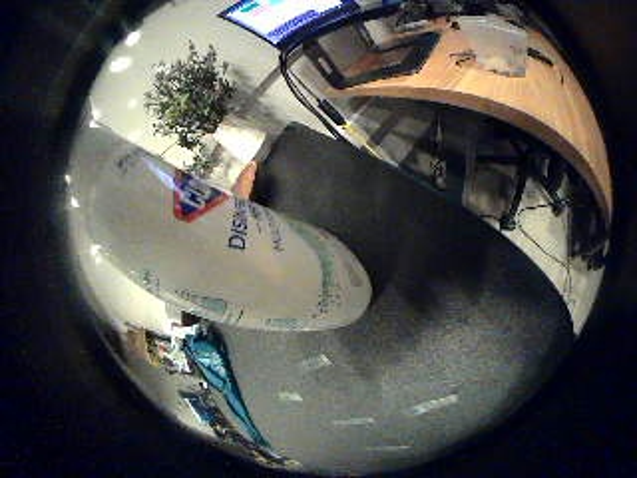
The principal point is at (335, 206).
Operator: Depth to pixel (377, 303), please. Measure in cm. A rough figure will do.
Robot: 9
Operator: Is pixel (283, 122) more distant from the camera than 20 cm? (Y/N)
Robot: Y
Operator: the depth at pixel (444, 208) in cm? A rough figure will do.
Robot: 9
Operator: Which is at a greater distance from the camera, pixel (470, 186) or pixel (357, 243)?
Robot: pixel (470, 186)
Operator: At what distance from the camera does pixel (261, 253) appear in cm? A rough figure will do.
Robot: 5
